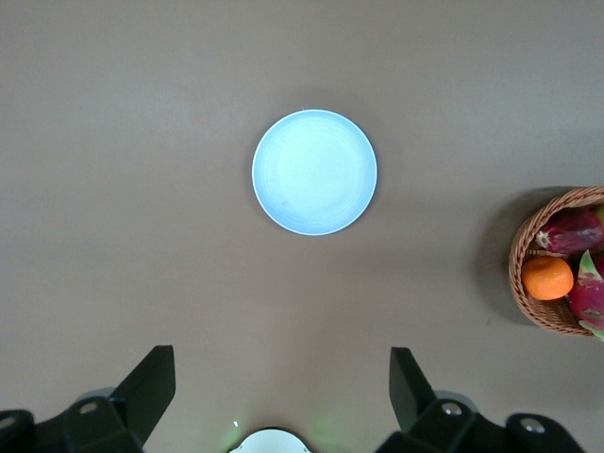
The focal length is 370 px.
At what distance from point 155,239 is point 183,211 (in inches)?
2.83

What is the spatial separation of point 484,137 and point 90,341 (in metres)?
0.785

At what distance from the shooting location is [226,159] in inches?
23.77

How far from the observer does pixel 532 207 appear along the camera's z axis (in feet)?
2.001

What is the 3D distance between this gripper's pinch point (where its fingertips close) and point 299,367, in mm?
553

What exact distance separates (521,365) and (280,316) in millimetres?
455

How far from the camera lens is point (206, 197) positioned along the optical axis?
2.028ft

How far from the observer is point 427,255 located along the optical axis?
2.072ft

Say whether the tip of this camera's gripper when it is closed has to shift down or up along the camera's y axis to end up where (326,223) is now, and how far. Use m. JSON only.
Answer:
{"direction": "up", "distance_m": 0.074}

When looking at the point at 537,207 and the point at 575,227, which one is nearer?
the point at 575,227

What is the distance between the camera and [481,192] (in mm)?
607

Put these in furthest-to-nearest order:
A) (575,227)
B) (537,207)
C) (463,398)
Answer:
(463,398)
(537,207)
(575,227)

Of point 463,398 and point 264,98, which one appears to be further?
point 463,398

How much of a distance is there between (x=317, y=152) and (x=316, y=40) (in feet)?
0.561

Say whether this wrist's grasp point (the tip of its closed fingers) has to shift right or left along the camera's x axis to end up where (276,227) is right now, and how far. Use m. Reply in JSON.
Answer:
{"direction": "left", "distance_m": 0.039}

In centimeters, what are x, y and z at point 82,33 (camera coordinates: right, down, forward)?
(-34.8, -30.9, 56.7)

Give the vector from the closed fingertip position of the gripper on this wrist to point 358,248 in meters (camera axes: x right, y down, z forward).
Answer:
(0.102, -0.031, 0.467)

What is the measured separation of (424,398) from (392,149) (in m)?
0.527

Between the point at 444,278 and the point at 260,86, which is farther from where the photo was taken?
the point at 444,278

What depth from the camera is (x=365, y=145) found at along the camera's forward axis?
57.5 cm

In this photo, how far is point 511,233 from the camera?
0.620m

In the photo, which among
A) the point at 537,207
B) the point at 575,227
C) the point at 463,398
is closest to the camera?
the point at 575,227

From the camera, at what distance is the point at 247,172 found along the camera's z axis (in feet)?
1.994

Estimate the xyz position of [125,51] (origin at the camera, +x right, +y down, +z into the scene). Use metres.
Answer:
(-0.282, -0.283, 0.572)

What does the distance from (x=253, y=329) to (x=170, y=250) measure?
20.5 centimetres

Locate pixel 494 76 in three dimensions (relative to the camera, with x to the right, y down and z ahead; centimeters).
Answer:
(29.8, -24.1, 56.9)

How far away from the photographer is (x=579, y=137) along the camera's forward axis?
23.02 inches
